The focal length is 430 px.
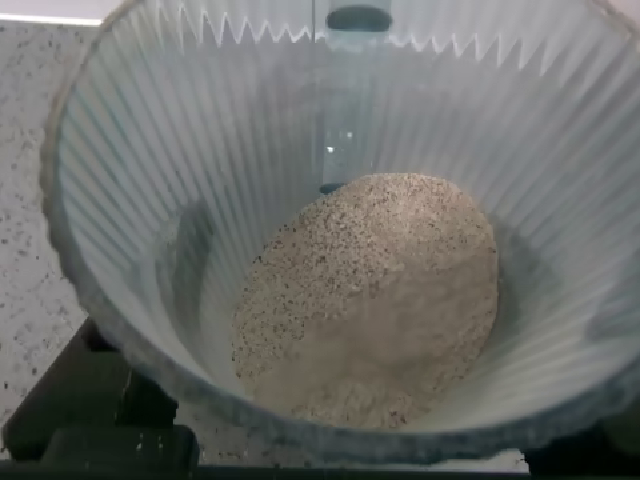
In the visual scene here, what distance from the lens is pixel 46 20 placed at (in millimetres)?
253

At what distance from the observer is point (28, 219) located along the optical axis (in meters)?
0.20

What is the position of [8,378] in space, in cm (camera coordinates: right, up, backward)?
(-12.5, -5.5, -16.4)

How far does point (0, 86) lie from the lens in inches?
9.09

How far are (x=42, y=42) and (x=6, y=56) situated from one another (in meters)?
0.02

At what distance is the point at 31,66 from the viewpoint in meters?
0.24

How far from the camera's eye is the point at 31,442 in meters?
0.06

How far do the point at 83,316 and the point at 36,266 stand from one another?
0.116ft

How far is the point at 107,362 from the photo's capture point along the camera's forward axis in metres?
0.07

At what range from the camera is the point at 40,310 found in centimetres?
17.7

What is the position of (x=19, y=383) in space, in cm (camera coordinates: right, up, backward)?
(-12.0, -5.7, -16.4)

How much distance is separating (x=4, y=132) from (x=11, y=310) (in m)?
0.10

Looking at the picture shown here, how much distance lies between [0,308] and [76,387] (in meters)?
0.14

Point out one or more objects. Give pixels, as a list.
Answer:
- cup [378,215]

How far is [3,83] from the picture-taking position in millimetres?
232
